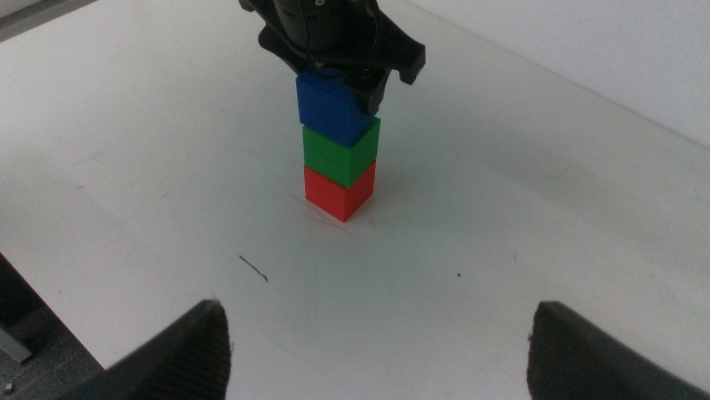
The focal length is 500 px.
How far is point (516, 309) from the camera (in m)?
0.45
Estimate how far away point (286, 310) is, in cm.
43.8
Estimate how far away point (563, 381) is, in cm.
10.3
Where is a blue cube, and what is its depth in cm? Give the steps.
Pixel: (331, 115)
Edges: (297, 88), (368, 127)
Size in pixels = √((368 − 297)² + (127 − 88)²) = 81 px
Actual size ≈ 6.6 cm
Depth = focal length × actual size / size in pixels = 500 × 6.6 / 81 = 40.7 cm
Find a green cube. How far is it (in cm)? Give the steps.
Pixel: (338, 161)
Edges: (305, 159), (376, 151)
Size in pixels = √((376 − 305)² + (159 − 151)²) = 71 px
Actual size ≈ 6.4 cm
Depth = focal length × actual size / size in pixels = 500 × 6.4 / 71 = 45.1 cm
